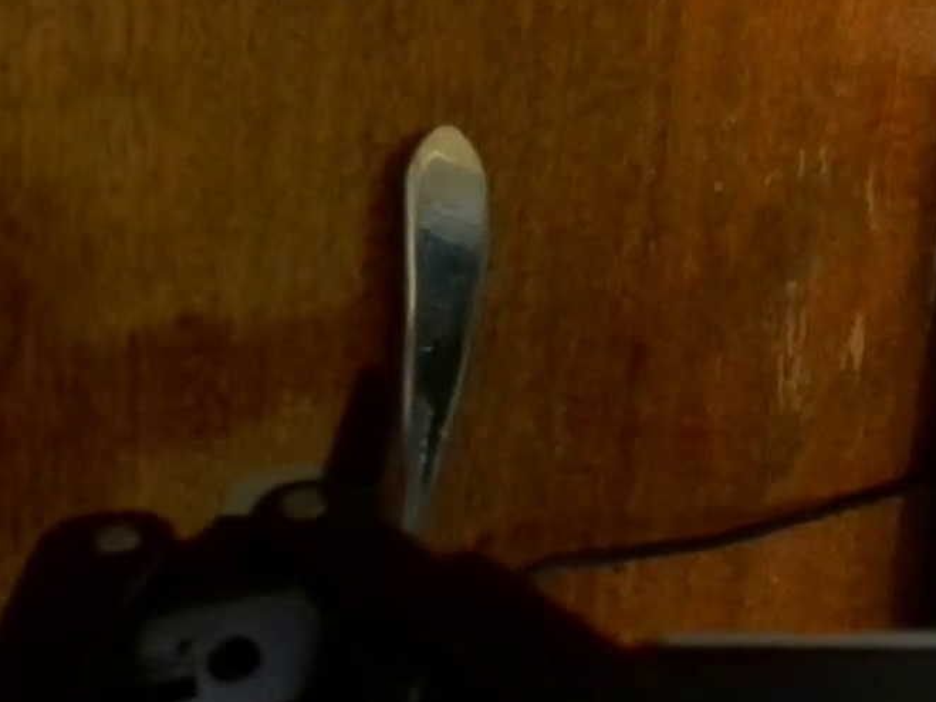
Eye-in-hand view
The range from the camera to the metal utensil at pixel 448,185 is 20.8 centimetres.
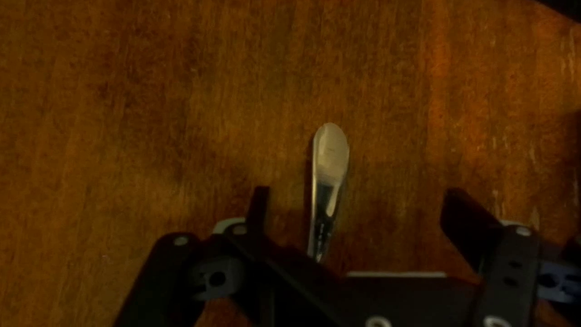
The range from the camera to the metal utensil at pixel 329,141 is 18.3 centimetres.
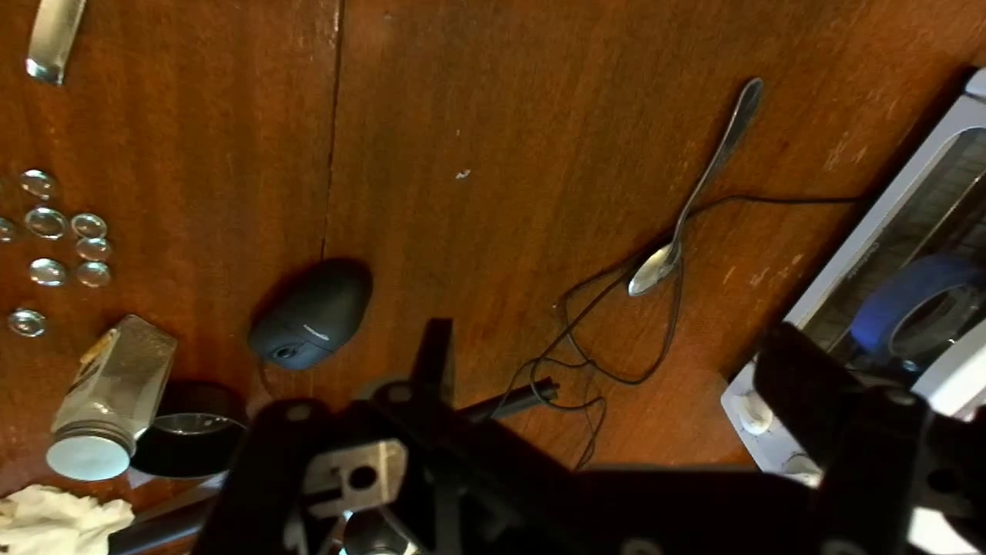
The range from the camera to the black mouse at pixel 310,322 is 39.1 centimetres.
